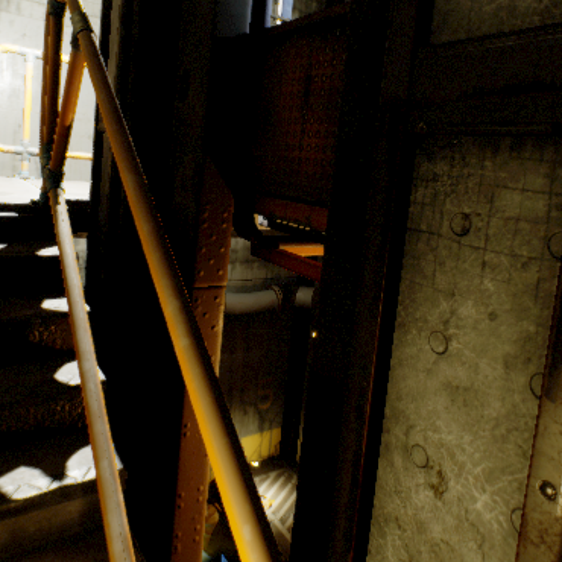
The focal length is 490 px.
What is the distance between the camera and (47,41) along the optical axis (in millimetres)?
3080

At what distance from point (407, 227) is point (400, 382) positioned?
401mm

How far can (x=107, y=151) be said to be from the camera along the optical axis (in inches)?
139

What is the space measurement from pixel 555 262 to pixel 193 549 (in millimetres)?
3482

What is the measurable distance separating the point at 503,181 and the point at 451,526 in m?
0.80

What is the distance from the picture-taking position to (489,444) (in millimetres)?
1092

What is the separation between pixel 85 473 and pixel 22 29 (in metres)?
8.45

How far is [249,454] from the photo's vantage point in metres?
13.2

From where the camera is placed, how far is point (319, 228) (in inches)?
108

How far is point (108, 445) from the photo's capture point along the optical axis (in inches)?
83.6

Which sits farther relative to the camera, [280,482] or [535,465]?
[280,482]

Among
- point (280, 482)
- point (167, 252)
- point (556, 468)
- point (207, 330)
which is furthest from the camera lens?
point (280, 482)

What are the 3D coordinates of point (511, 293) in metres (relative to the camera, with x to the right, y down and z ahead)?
(0.48, 0.02, 1.01)

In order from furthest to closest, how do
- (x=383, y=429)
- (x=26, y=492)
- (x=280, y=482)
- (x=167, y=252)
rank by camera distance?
1. (x=280, y=482)
2. (x=26, y=492)
3. (x=167, y=252)
4. (x=383, y=429)

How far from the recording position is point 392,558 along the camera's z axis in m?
1.37

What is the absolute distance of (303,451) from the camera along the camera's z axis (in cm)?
221

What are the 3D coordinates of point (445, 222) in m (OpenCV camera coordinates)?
(0.39, -0.15, 1.13)

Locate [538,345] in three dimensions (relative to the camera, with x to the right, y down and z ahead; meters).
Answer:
(0.51, 0.12, 0.98)

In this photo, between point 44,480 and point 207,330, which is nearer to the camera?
point 44,480

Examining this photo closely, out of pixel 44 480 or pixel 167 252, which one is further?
pixel 44 480

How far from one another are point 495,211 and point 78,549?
6.90 ft

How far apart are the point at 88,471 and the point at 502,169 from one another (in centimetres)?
207

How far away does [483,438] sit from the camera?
1104 millimetres
